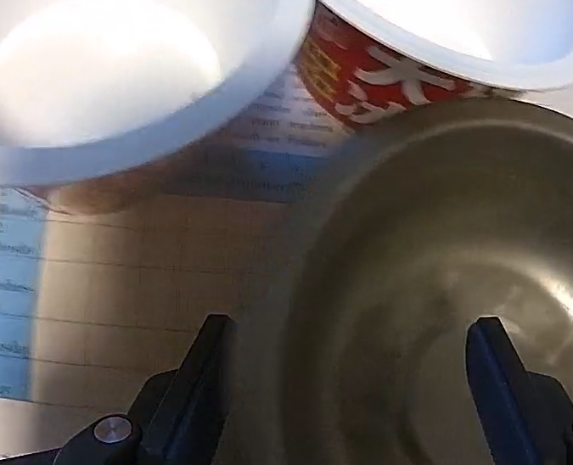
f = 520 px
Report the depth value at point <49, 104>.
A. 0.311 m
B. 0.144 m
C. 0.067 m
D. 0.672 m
B
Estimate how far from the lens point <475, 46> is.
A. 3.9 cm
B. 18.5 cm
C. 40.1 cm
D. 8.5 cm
B
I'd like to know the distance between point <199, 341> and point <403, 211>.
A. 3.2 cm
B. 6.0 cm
B
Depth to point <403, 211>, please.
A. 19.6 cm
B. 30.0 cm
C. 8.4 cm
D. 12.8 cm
D
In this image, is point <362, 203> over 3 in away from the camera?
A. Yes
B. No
A
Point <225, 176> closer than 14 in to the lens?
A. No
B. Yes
B
